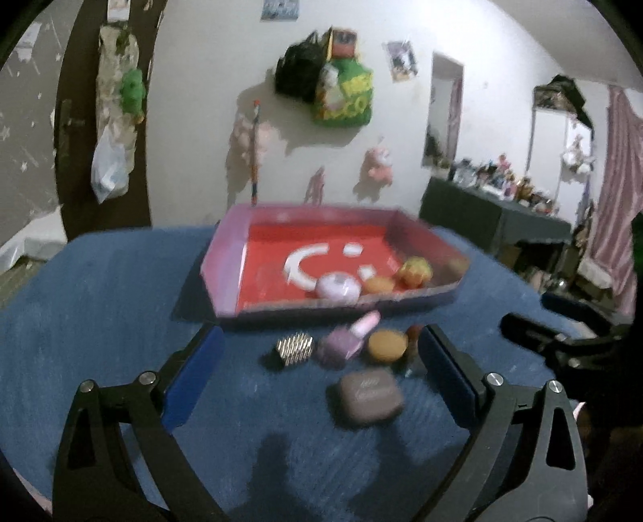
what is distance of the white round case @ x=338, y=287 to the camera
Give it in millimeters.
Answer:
Around 280 millimeters.
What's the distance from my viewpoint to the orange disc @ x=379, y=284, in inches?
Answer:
Around 12.1 inches.
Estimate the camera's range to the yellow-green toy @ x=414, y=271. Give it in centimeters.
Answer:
Around 31.6 centimeters.
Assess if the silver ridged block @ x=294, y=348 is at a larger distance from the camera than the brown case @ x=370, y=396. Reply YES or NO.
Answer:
YES.
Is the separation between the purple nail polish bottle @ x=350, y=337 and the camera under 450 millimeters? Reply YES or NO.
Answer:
YES.
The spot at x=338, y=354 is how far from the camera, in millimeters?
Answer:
Around 205 millimeters.
